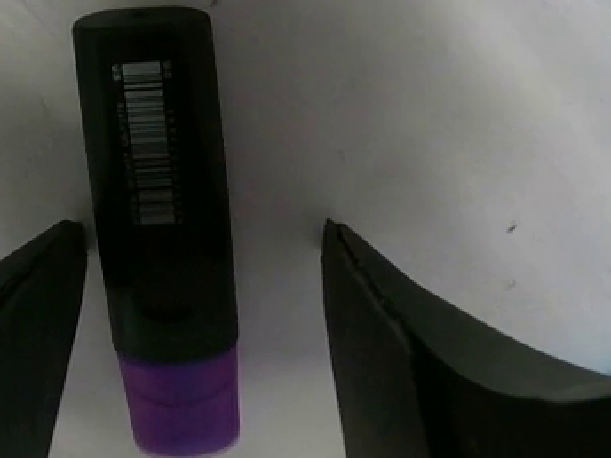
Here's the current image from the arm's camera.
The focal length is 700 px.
> How far is the purple cap from where the fingertips are?
a) 37 millimeters
b) 70 millimeters
a
